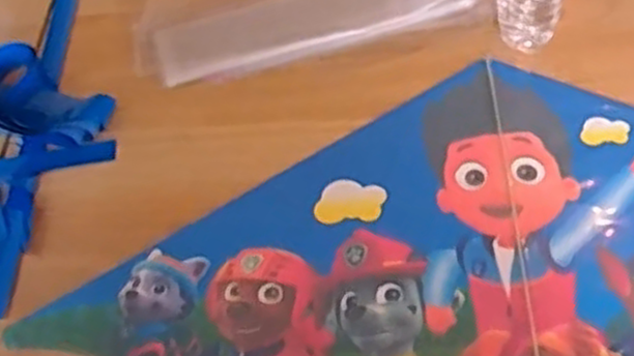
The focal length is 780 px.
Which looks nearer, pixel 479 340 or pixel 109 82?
pixel 479 340

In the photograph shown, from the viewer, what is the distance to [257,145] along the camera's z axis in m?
0.822

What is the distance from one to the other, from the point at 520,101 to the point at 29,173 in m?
0.517

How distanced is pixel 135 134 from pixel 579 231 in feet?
1.526

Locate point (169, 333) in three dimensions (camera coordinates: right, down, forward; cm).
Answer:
(-12.9, 13.6, 69.7)

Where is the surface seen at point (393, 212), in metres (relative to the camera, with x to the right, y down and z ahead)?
(0.074, 0.033, 0.746)

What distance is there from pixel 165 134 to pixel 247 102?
9.3 cm

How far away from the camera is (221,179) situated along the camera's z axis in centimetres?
80.8

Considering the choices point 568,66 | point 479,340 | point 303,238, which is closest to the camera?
point 479,340

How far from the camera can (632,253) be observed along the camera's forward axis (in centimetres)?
68.8

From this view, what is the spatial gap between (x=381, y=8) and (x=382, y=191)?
9.21 inches

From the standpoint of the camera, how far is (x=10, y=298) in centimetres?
75.2

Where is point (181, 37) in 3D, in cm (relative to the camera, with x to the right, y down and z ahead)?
(-15.7, -16.4, 92.0)

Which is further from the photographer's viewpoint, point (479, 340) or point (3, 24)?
point (3, 24)

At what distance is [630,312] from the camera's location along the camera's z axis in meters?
0.658

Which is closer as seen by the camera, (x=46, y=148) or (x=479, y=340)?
(x=479, y=340)

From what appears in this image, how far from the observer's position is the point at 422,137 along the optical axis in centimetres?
79.3

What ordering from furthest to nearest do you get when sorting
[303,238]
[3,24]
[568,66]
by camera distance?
[3,24] > [568,66] > [303,238]

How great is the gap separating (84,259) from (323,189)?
243mm

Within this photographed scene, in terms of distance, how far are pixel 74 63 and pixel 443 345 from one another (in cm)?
53.4

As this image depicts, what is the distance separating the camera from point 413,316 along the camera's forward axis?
68.0cm

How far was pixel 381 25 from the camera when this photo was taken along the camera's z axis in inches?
34.52

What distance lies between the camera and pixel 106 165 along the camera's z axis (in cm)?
82.5
